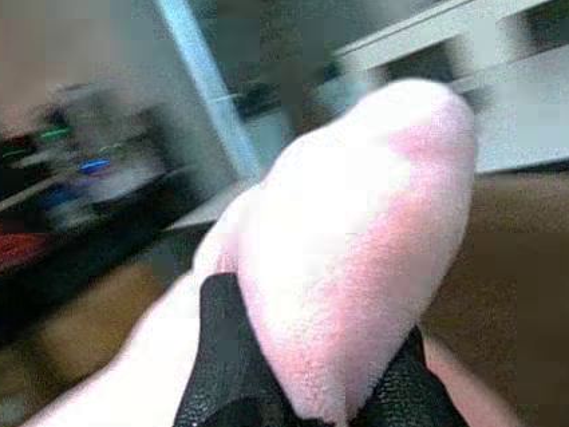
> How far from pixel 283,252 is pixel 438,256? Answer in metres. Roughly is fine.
About 0.02 metres.
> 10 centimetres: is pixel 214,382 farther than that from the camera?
nope
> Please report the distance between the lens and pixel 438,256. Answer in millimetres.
The depth is 68 millimetres.
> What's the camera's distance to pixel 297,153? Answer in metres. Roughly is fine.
Close to 0.08 metres.
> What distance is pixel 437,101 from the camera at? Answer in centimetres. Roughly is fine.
It's about 7 centimetres away.
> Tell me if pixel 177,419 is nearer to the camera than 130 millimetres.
yep
